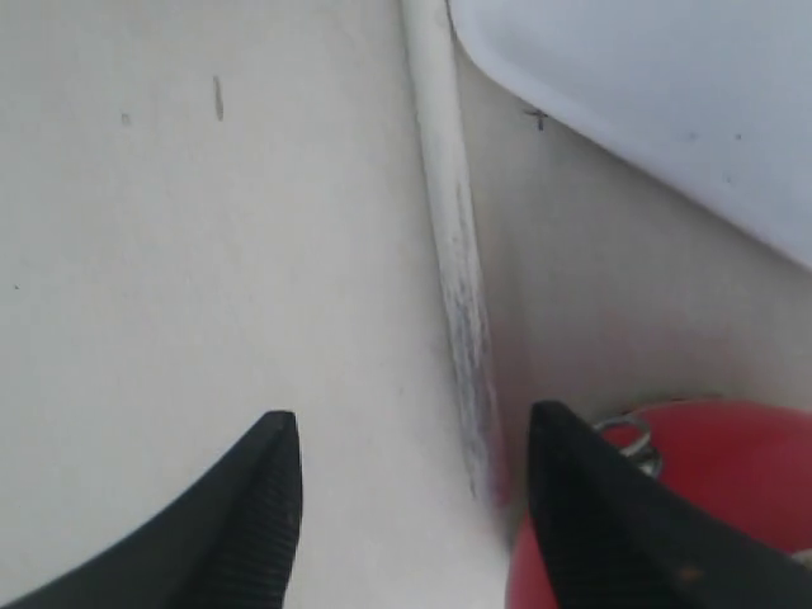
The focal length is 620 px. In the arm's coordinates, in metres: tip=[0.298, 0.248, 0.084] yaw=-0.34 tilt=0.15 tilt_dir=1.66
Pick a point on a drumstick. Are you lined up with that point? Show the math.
Drumstick: pixel (453, 265)
Going straight down, the gripper lands at: (422, 310)
Gap right in the image ~ 0.009 m
Gap up in the image ~ 0.018 m
Image right, in the arm's axes = (cos(yaw), sin(yaw)) = (cos(-0.34), sin(-0.34)) = (0.943, -0.333)
Image up, in the arm's axes = (-sin(yaw), cos(yaw)) = (0.333, 0.943)
Move = gap right * image right + gap up * image up = 0.009 * (0.943, -0.333) + 0.018 * (0.333, 0.943) = (0.014, 0.014) m
Goal = tip + move = (0.298, 0.248) + (0.014, 0.014) = (0.312, 0.262) m
Length of the move = sqrt(0.014**2 + 0.014**2) = 0.01980 m
Lined up (within 0.02 m)? 0.01980 < 0.02, so yes
